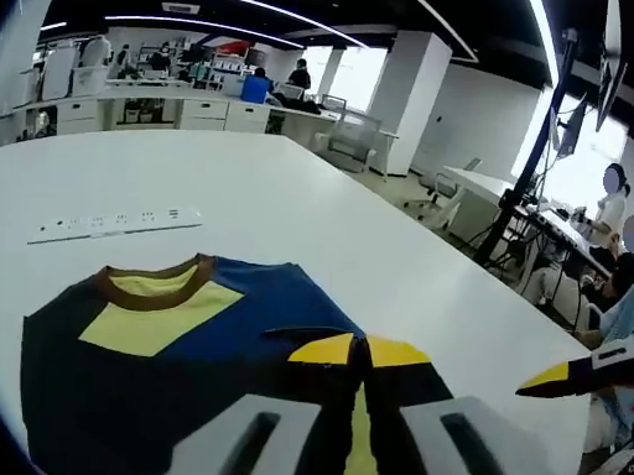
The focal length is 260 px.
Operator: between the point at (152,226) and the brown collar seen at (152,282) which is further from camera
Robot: The point at (152,226) is the farther one.
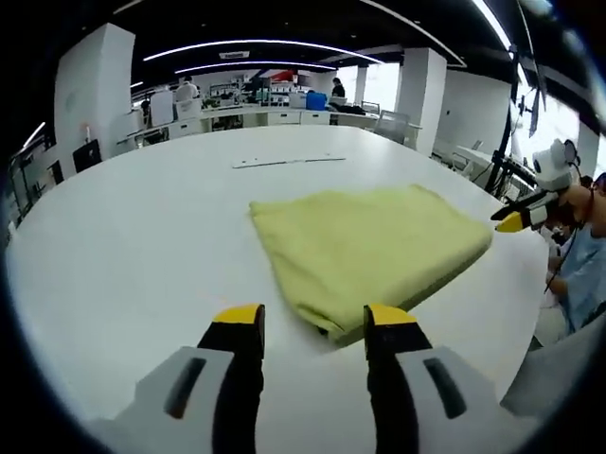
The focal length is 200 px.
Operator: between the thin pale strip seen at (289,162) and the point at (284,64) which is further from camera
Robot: The point at (284,64) is the farther one.
